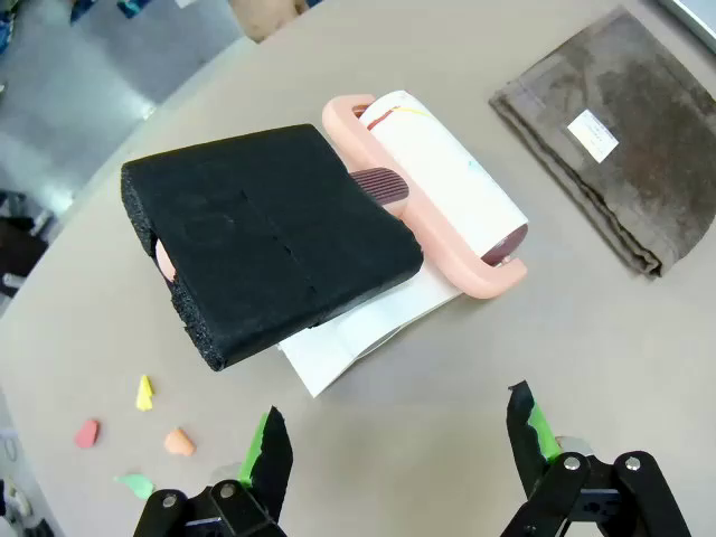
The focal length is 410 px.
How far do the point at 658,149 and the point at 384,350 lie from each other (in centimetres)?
23.3

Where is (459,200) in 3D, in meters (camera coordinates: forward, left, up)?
(0.189, -0.049, 0.035)

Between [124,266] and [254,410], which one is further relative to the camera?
[124,266]

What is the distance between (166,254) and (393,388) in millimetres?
164

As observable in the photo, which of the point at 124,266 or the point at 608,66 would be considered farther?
the point at 124,266

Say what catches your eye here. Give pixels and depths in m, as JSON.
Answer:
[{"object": "table", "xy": [627, 335], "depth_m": 0.213}, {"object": "pink lint roller", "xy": [442, 196], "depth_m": 0.189}, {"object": "black foam block", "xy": [269, 252], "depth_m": 0.126}]

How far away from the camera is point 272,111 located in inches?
11.26

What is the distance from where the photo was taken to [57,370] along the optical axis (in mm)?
291

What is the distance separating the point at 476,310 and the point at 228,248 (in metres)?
0.161

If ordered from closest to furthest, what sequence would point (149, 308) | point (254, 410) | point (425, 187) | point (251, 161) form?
point (251, 161) < point (425, 187) < point (254, 410) < point (149, 308)

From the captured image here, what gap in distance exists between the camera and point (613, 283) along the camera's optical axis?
22.0 centimetres

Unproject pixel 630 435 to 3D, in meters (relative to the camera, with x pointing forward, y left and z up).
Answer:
(0.201, -0.172, -0.102)

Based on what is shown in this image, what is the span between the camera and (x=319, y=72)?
0.934 ft

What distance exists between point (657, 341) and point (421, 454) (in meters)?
0.168

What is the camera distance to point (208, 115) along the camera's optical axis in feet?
0.977

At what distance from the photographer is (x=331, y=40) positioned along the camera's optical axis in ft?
0.947

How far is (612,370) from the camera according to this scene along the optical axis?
0.211 metres

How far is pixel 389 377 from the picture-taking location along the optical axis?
0.238 metres
